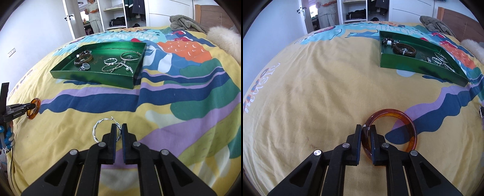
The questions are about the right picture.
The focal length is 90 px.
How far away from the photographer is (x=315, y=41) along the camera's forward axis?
31.1 cm

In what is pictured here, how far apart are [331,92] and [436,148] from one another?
19.6 cm

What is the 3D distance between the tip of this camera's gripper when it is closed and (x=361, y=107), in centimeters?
2.9

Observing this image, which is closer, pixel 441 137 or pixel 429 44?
pixel 441 137

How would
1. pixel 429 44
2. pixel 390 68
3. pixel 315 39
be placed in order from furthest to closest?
1. pixel 315 39
2. pixel 429 44
3. pixel 390 68

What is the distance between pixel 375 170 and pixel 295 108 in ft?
0.535

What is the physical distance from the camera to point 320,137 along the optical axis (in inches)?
4.41

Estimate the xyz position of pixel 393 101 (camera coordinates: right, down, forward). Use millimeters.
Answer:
(44, -2, 142)

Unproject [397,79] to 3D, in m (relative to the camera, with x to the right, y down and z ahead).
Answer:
(0.061, -0.045, 0.167)

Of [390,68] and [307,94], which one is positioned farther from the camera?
[390,68]

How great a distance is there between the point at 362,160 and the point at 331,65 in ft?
0.660

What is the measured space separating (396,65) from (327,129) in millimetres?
175

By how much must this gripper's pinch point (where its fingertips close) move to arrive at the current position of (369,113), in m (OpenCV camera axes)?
(0.006, -0.020, 0.004)

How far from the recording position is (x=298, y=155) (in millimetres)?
92

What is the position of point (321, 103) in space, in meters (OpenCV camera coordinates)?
(-0.073, 0.001, 0.140)

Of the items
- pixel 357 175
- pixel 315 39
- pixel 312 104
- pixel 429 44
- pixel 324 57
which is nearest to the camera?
pixel 357 175

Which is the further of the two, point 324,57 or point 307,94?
point 324,57

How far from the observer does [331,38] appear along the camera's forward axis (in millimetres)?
317

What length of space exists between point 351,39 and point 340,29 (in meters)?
0.278

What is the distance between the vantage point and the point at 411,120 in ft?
0.390

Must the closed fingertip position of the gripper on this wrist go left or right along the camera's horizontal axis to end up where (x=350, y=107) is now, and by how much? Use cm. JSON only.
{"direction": "left", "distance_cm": 2.2}

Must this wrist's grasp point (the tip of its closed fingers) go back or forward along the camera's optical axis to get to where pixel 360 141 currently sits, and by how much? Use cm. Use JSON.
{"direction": "back", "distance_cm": 4.6}

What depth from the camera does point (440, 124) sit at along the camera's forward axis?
0.370ft

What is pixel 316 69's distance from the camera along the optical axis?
188 millimetres

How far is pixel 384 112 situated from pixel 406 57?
121 mm

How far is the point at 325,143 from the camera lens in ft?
0.356

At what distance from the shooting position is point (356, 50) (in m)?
0.231
